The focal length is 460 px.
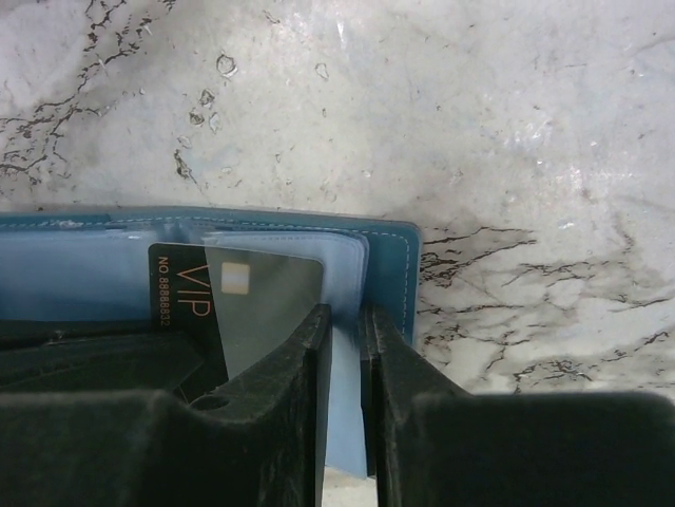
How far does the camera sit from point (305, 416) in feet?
0.28

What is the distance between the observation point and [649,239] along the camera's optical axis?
0.12 meters

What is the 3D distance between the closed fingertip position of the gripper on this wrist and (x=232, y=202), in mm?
51

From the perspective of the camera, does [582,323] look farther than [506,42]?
Yes

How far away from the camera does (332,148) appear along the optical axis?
5.28 inches

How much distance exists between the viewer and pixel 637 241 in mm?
122

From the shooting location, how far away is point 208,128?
0.464 ft

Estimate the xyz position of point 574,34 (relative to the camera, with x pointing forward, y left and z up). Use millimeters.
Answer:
(106, -57, 53)

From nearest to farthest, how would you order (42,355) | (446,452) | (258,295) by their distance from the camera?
(446,452)
(42,355)
(258,295)

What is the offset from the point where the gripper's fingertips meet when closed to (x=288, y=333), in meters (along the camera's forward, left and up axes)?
(0.011, 0.020, -0.008)

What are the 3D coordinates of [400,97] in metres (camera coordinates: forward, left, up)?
(0.123, -0.017, 0.042)

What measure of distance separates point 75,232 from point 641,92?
0.17 m

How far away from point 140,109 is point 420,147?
0.09 m

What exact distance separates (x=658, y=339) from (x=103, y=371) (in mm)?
168

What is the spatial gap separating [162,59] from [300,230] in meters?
0.06

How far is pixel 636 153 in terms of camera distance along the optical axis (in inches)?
4.46

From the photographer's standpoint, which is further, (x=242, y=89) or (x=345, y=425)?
(x=345, y=425)

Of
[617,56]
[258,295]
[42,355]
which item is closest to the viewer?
[617,56]

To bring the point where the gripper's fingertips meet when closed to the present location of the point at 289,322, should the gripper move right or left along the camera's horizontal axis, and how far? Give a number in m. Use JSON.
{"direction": "left", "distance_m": 0.020}

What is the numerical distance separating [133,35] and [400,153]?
0.277 feet

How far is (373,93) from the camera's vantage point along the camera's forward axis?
12.5 cm

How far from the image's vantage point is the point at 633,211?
0.391 ft

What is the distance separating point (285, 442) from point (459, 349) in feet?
0.33

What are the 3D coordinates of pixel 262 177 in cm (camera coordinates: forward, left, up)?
(14.4, 2.3, 2.3)

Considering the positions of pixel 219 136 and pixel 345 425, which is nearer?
pixel 219 136

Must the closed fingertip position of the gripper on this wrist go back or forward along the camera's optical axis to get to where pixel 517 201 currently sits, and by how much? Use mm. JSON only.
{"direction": "back", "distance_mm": 23}

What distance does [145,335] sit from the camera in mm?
152
